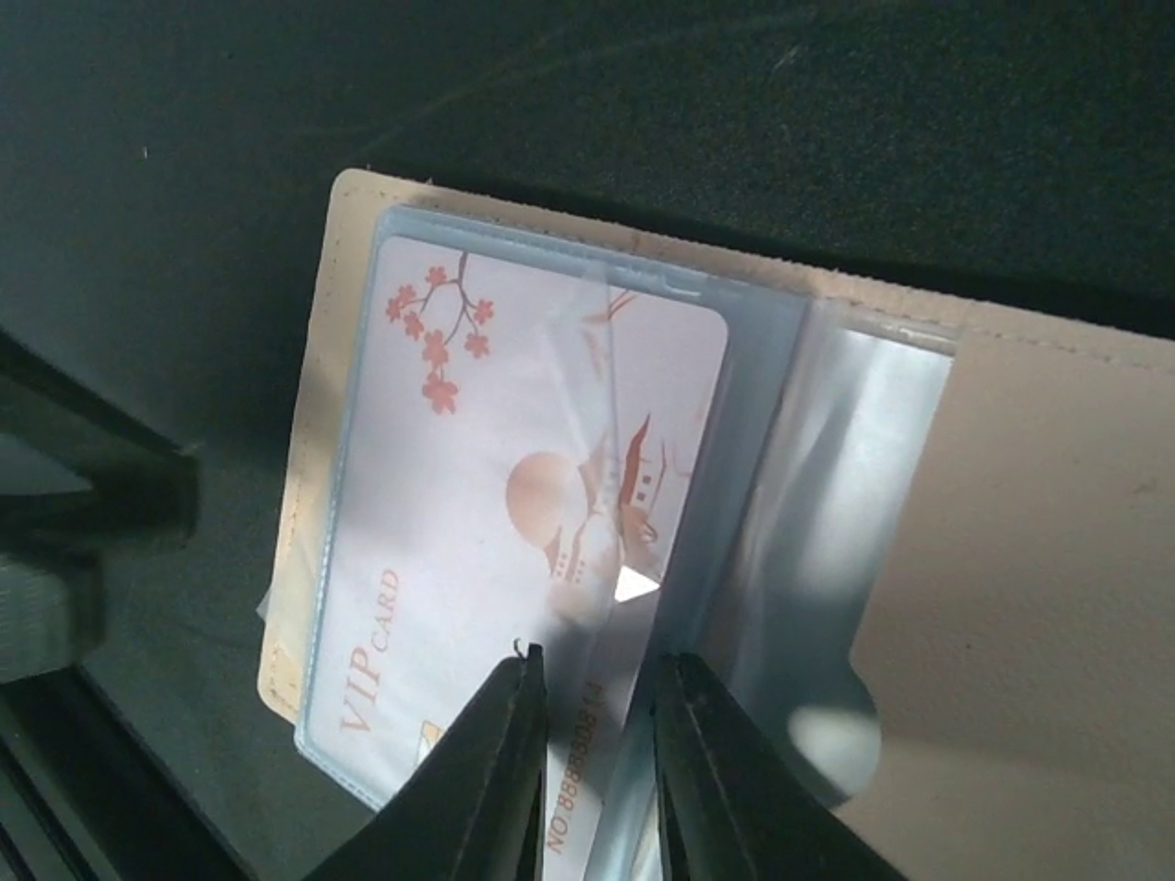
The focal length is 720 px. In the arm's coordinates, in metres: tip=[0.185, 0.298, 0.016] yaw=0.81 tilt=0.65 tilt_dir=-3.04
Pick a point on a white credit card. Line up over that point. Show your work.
White credit card: at (533, 402)
Where the gripper would land: (601, 692)
Offset right in the picture ≈ -0.006 m
Offset up in the picture ≈ 0.038 m
Picture right, in the arm's axes = (cos(yaw), sin(yaw)) = (cos(0.81), sin(0.81)) = (0.689, 0.724)
Picture up, in the arm's axes = (-sin(yaw), cos(yaw)) = (-0.724, 0.689)
Move = offset right · picture right + offset up · picture up = -0.006 · (0.689, 0.724) + 0.038 · (-0.724, 0.689) = (-0.032, 0.022) m
New position = tip + move = (0.185, 0.298) + (-0.032, 0.022) = (0.153, 0.320) m
Distance to move = √((-0.032)² + 0.022²) = 0.039 m
Lined up to begin with (within 0.02 m)? 0.039 ≥ 0.02, so no
